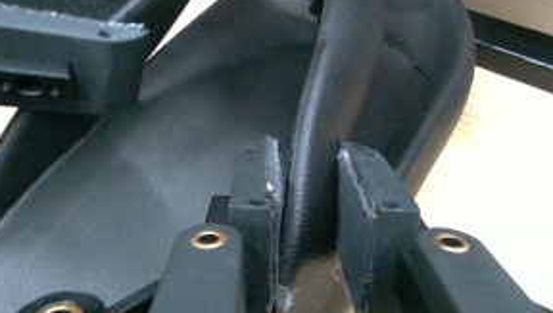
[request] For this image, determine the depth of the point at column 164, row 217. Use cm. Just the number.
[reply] 11.6
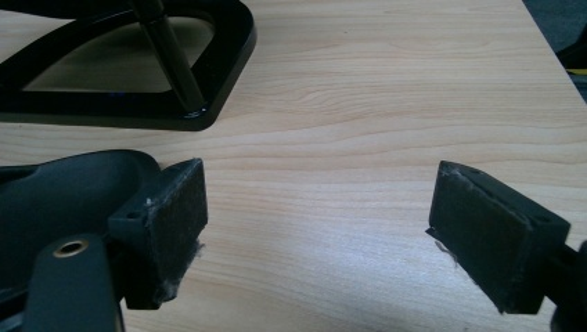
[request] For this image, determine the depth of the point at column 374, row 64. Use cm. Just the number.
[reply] 23.8
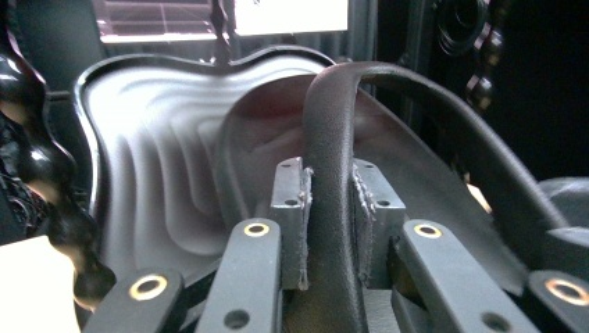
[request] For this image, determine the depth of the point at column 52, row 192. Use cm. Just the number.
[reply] 10.9
